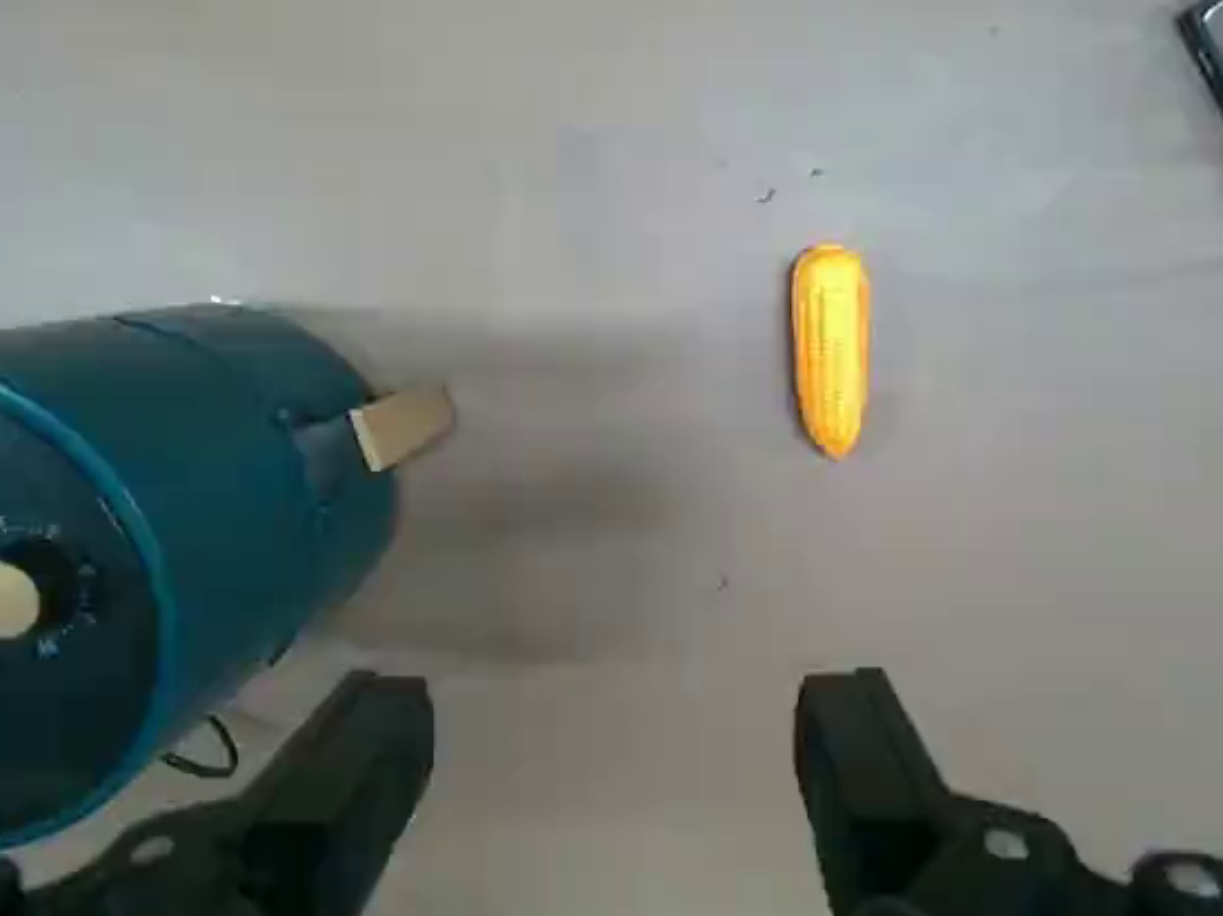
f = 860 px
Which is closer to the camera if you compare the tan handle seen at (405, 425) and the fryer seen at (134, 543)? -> The fryer
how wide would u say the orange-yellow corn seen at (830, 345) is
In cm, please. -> 4.8cm
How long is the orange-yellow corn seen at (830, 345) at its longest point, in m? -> 0.134m
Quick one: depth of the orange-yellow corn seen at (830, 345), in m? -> 0.533m
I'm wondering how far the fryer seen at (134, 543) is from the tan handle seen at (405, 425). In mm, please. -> 175mm
